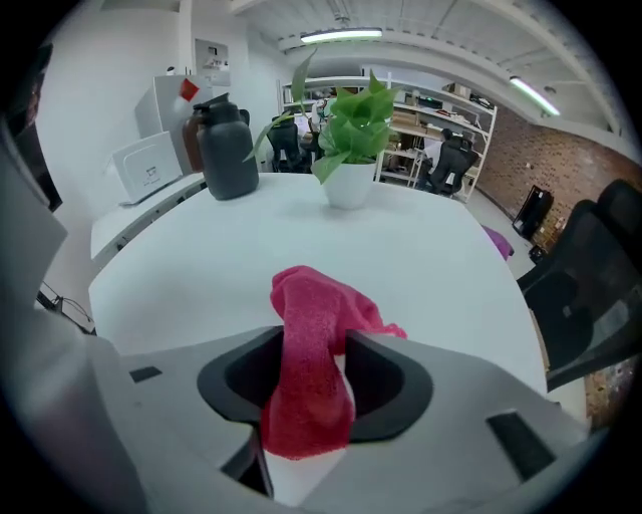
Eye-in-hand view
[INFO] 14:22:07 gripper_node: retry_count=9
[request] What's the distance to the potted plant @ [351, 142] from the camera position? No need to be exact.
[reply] The z-distance from the camera to the potted plant @ [351, 142] is 186 mm.
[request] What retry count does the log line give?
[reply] The log line gives a retry count of 9.
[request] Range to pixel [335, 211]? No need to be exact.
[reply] Measured from the camera, pixel [335, 211] is 269 mm away.
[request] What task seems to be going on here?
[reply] Handling a cloth at a table
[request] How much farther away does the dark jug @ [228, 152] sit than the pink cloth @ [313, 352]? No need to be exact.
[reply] Behind the pink cloth @ [313, 352], at a greater camera distance, sits the dark jug @ [228, 152], by 172 mm.
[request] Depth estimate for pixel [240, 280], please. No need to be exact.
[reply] The distance between the camera and pixel [240, 280] comes out to 162 mm.
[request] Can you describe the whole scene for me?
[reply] A gripper holds a pinkish-red cloth in front of a white table, with a leafy plant in a white pot and a dark jug on or near the table's far side. Behind it is an office-like room with shelves, black chairs and a brick wall. Bright strip lights hang from the white ceiling.
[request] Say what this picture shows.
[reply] A wide-angle view from a gripper holding a bright pinkish-red cloth by a white table in an office-like room.
